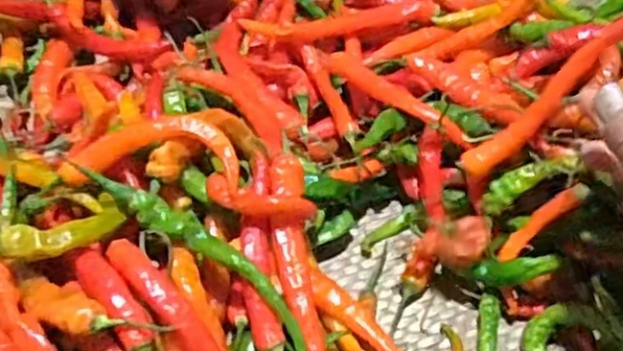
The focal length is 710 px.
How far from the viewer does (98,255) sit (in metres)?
0.341

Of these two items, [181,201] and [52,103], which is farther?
[52,103]

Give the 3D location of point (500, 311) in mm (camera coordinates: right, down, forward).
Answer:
(107, 76, 390)

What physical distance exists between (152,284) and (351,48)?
23.6 cm

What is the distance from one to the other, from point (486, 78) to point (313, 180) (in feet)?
0.437

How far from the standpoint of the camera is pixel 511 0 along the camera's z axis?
468mm

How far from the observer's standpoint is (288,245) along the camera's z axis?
36.2 centimetres

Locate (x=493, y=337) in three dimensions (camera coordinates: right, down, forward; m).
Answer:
(0.099, 0.088, 0.378)

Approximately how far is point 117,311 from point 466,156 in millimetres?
201

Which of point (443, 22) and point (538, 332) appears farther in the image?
point (443, 22)

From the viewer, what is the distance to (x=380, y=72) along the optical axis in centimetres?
46.4

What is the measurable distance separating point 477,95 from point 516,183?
63mm

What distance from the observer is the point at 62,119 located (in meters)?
0.479

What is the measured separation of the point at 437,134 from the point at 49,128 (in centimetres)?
24.8

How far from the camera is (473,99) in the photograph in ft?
1.396

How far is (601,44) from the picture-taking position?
1.171ft

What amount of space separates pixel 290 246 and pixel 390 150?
10.0 centimetres

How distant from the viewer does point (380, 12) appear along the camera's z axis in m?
0.511

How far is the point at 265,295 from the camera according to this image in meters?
0.343

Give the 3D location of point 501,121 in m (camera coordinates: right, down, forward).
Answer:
(0.112, -0.032, 0.412)
